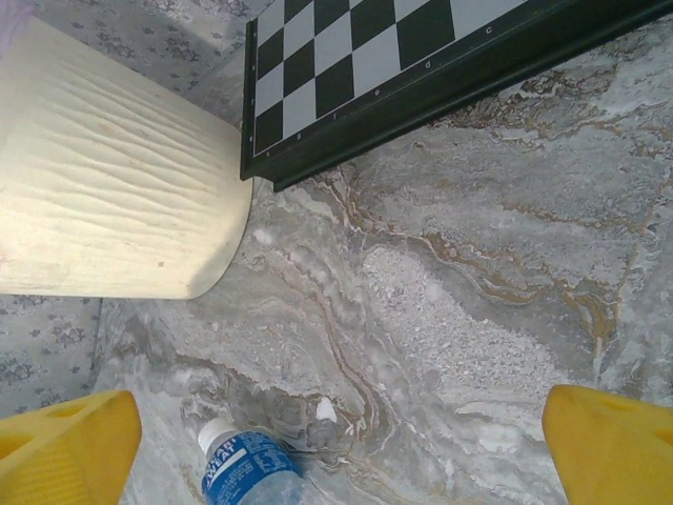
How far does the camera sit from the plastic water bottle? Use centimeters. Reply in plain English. About 29.0 centimeters from the camera.
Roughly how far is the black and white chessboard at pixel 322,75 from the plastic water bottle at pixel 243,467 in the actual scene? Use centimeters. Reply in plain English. About 30.1 centimeters apart.
